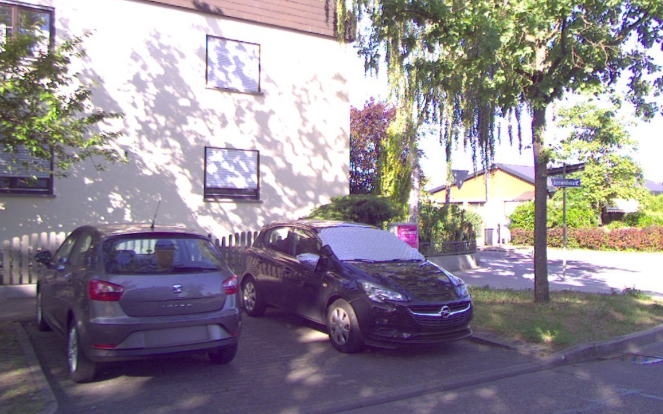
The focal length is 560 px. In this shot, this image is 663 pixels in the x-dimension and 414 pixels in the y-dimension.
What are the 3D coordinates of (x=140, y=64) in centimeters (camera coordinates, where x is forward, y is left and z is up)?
(1320, 458, 328)

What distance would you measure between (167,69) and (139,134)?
1.72 metres

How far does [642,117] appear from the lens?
8.81 metres

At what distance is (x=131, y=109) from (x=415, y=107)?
23.2 ft

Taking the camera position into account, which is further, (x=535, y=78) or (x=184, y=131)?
(x=184, y=131)

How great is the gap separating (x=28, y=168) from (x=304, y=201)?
7.07 metres

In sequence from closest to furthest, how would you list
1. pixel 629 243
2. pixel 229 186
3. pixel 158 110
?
pixel 158 110
pixel 229 186
pixel 629 243

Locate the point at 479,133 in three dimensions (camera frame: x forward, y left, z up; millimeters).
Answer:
(15376, -3924, 1905)

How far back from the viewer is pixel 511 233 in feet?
106

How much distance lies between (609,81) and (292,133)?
7989mm

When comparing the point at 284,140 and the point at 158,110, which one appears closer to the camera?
the point at 158,110

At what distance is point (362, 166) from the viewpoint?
82.3 feet

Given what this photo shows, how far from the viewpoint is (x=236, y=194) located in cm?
1462

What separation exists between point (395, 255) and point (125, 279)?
11.6 ft

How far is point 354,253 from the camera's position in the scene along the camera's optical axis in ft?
23.4

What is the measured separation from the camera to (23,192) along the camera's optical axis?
11703 millimetres

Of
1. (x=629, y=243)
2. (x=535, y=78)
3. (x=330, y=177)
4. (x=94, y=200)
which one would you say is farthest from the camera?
(x=629, y=243)

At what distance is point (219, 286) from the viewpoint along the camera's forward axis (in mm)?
5613

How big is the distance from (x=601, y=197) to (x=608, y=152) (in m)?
6.77

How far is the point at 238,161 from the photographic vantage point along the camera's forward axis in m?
14.7

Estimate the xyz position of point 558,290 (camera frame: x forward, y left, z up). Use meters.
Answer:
(11.16, -4.30, -1.52)

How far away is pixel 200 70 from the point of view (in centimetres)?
1408
